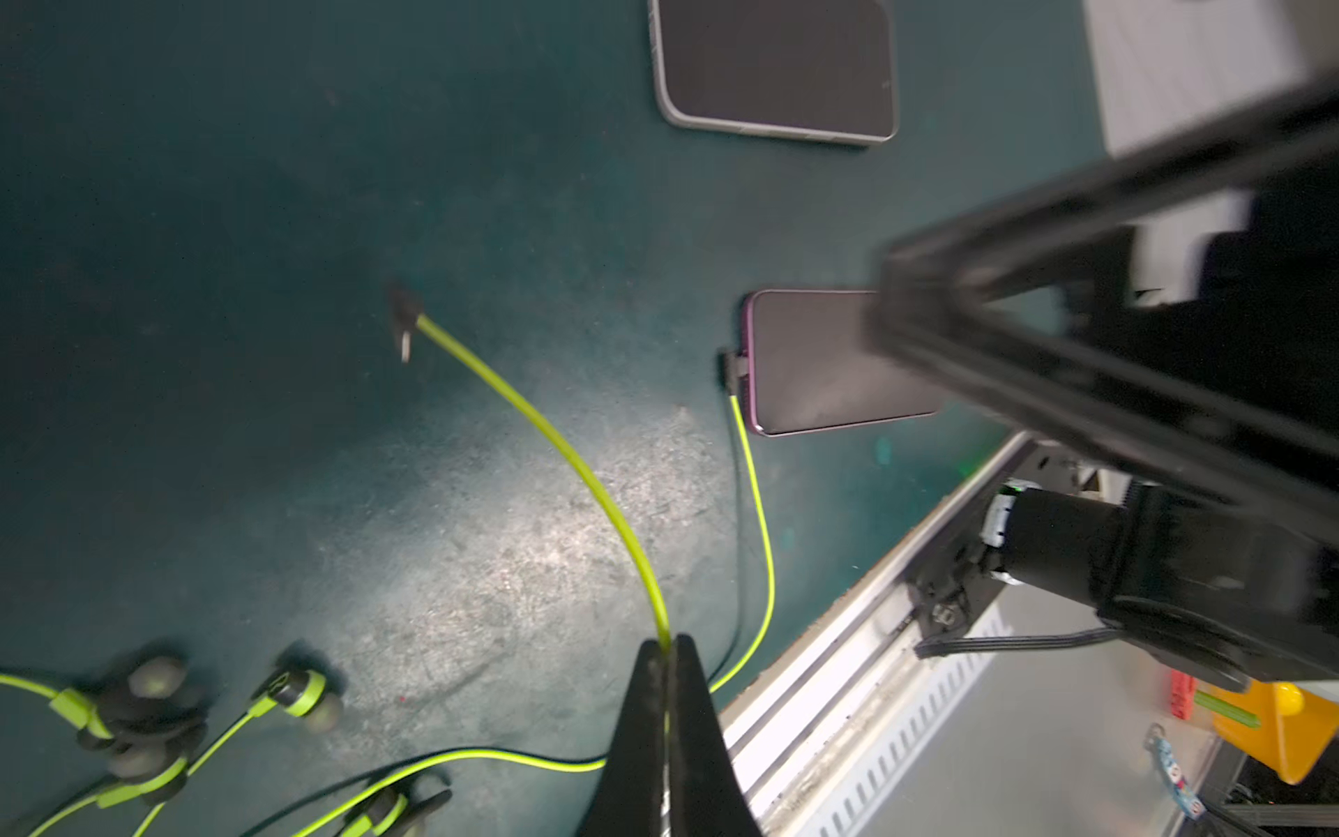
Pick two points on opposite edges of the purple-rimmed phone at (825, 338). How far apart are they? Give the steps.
True span ≈ 7.4 cm
Endpoints: (819, 289), (838, 428)
Apparent span = sqrt((838 - 819)^2 + (428 - 289)^2) = 140 px
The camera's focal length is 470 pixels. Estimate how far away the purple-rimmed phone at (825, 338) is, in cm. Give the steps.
Distance from the camera = focal length * true span / apparent span = 470 * 7.4 / 140 = 24.8 cm
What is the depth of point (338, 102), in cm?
16.0
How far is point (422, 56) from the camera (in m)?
0.17
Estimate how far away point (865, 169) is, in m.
0.27
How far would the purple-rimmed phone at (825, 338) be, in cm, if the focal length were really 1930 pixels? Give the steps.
Distance from the camera = focal length * true span / apparent span = 1930 * 7.4 / 140 = 102.0 cm
